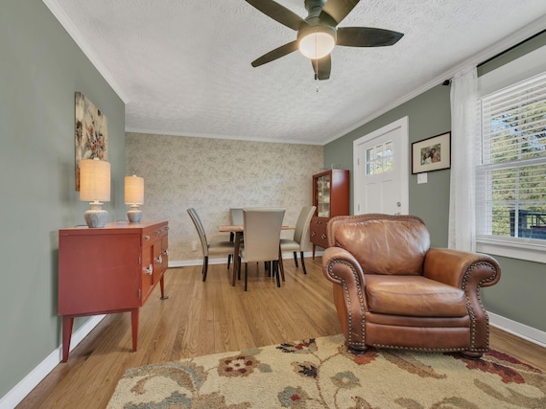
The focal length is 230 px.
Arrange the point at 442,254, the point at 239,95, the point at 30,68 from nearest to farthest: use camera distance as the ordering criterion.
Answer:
the point at 30,68 < the point at 442,254 < the point at 239,95

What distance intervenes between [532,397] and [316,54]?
2.22m

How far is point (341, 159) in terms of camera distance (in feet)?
14.0

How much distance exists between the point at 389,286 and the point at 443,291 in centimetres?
32

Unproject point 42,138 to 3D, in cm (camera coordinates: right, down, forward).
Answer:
(-139, -40, 138)

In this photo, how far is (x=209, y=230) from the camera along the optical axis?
166 inches

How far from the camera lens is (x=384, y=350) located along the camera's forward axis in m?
1.56

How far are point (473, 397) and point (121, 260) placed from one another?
6.98 ft

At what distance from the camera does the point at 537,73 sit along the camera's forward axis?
170 cm

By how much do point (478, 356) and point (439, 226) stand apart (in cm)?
133

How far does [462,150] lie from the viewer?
2.12m

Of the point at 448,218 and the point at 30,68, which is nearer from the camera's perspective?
the point at 30,68

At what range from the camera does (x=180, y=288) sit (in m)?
2.86

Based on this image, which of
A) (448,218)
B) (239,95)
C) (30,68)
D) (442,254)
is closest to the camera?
(30,68)

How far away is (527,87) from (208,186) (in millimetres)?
4047

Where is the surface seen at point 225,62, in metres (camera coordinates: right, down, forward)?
(-0.45, -1.32, 2.13)

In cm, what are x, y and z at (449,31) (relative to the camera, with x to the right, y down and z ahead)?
(136, -134, 175)

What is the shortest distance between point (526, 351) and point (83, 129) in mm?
3655

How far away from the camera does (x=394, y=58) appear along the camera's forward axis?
2.08 metres

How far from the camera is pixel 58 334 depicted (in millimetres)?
1505

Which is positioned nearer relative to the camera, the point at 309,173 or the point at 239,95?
the point at 239,95

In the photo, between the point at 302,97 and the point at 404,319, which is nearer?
the point at 404,319

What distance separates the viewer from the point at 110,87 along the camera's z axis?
247 centimetres
